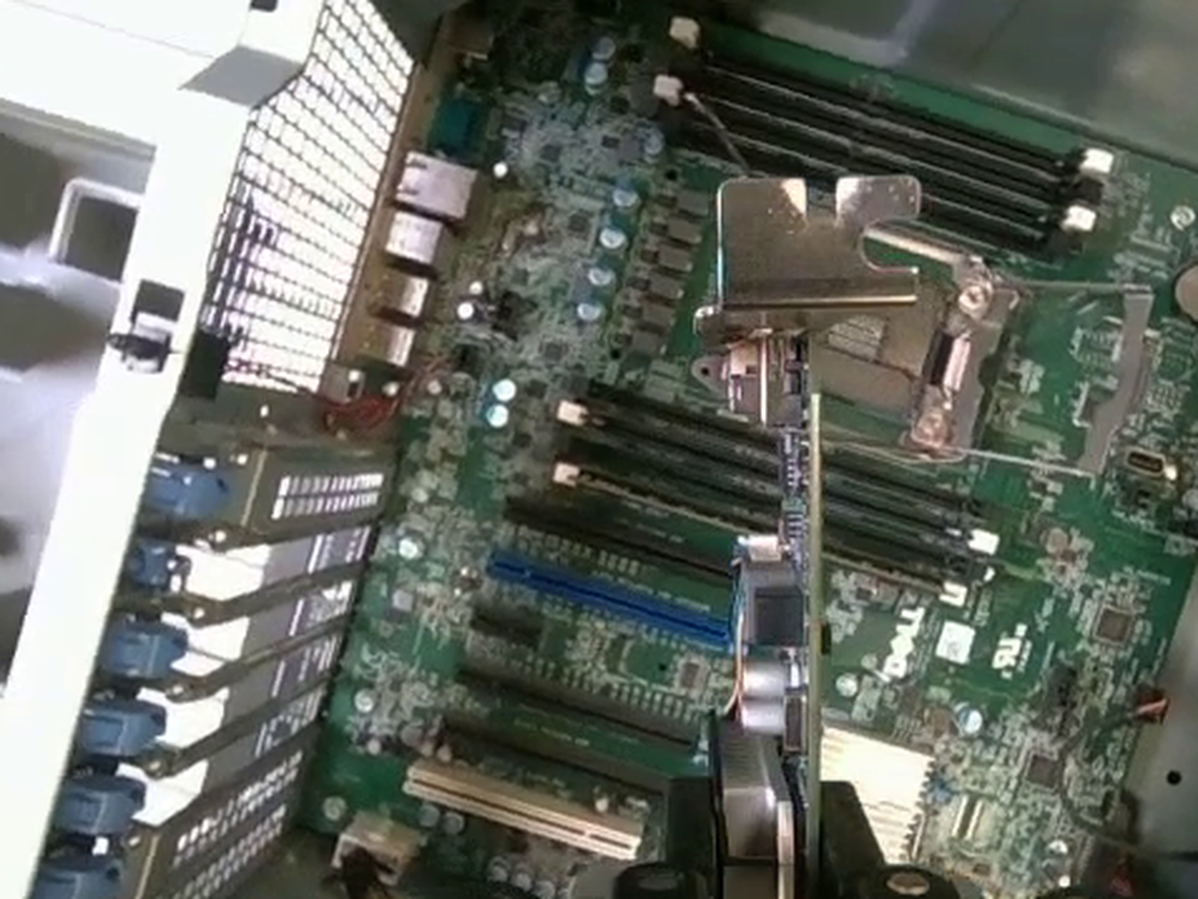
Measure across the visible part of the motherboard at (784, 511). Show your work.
Physical span ≈ 28.4 cm
Edge pixels: (408, 403), (1173, 624)
Span in the image = √((1173 − 408)² + (624 − 403)²) = 796 px
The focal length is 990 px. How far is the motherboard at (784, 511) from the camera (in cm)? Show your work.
Depth = focal length × physical span / span in the image = 990 × 28.4 / 796 = 35.3 cm
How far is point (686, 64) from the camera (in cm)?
33.8
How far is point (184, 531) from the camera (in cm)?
24.4
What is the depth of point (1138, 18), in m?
0.269
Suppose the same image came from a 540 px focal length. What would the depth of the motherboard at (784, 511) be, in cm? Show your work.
Depth = focal length × physical span / span in the image = 540 × 28.4 / 796 = 19.3 cm
